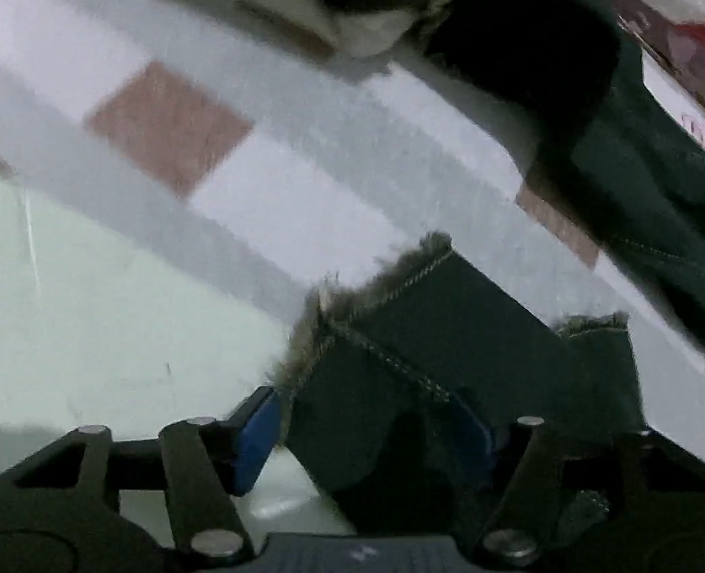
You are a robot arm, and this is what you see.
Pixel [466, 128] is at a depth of two hundred eighty-seven millimetres.
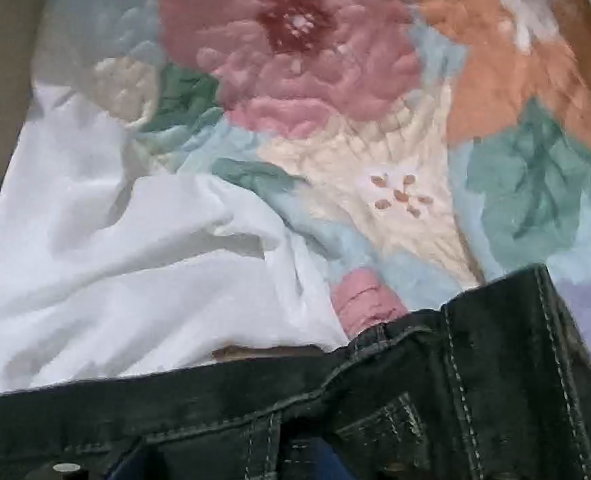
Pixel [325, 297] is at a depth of two hundred forty-three millimetres.
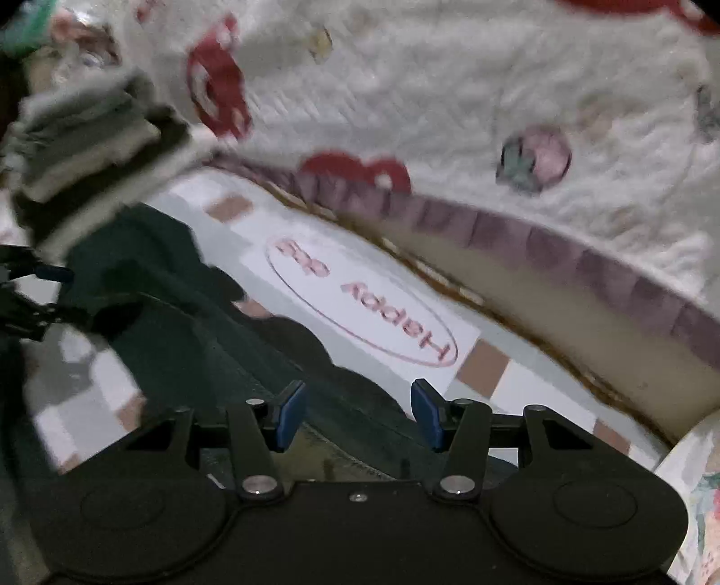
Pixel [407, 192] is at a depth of three hundred sixty-six millimetres.
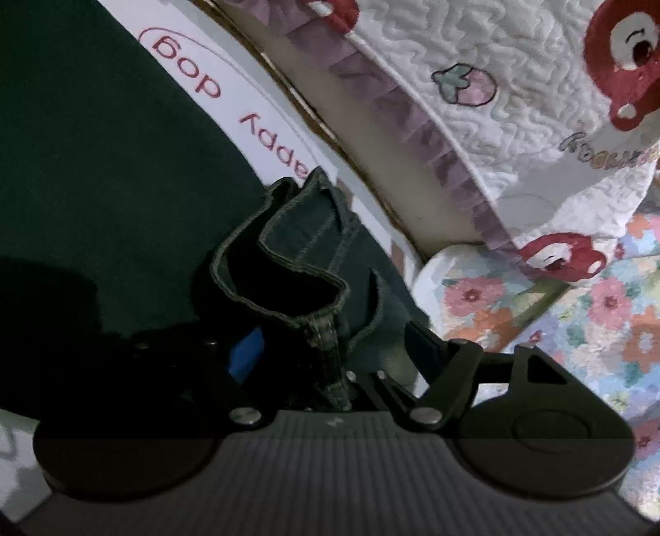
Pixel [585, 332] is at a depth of six hundred millimetres.
